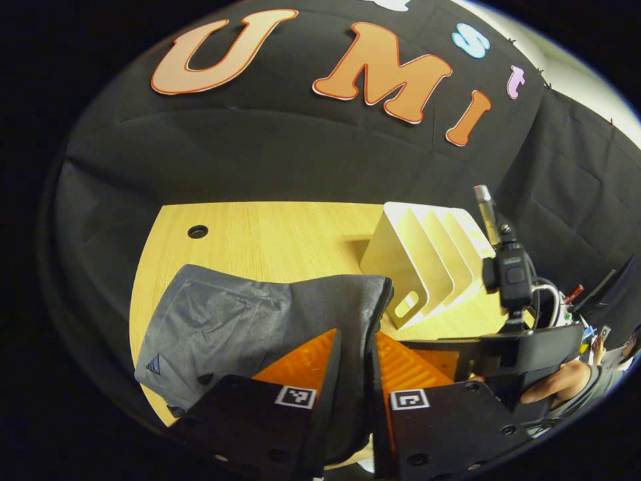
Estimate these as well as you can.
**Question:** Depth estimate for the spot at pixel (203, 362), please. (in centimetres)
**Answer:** 25.2 cm

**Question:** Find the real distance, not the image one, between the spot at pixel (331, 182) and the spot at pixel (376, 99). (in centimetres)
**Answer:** 34.5 cm

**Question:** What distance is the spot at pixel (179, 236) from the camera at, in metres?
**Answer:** 0.494 m

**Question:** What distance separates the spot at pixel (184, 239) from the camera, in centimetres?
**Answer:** 49.1 cm

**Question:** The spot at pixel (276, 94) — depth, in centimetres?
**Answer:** 40.3 cm

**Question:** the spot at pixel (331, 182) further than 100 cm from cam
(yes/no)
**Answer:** no

